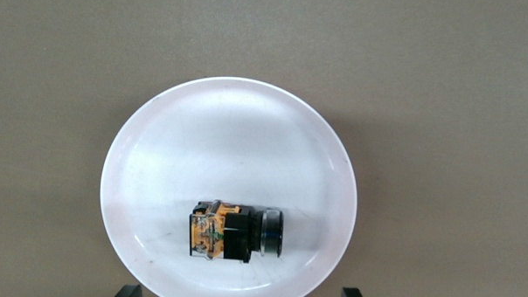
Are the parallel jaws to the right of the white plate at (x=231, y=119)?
yes

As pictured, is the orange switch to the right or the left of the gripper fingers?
left

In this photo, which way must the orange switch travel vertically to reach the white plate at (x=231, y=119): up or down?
up

